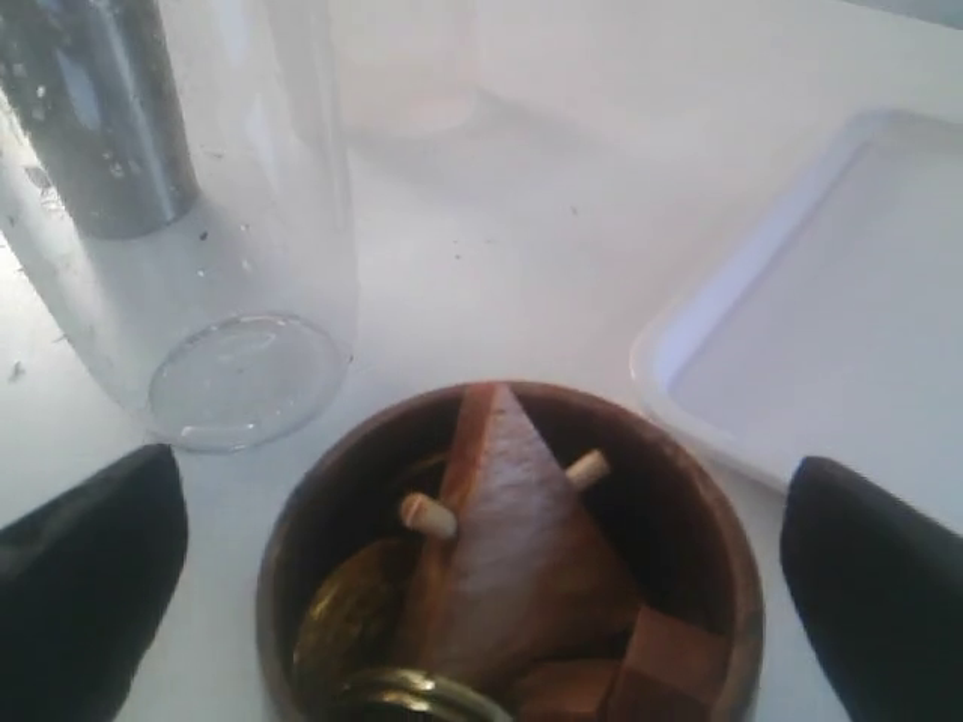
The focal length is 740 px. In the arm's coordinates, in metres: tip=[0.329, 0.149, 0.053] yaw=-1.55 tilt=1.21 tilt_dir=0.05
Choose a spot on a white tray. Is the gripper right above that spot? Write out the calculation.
White tray: at (817, 345)
Where the gripper would land: (499, 674)
Gap right in the image ≈ 0.097 m
Gap up in the image ≈ 0.094 m
Image right, in the arm's axes = (cos(yaw), sin(yaw)) = (cos(-1.55), sin(-1.55)) = (0.021, -1.000)
Image up, in the arm's axes = (-sin(yaw), cos(yaw)) = (1.000, 0.021)
Move = gap right × image right + gap up × image up = 0.097 × (0.021, -1.000) + 0.094 × (1.000, 0.021) = (0.096, -0.095) m
New position = tip + move = (0.329, 0.149) + (0.096, -0.095) = (0.425, 0.054) m
Length of the move = √(0.096² + (-0.095)²) = 0.135 m
Lined up (within 0.02 m)? 0.135 ≥ 0.02, so no
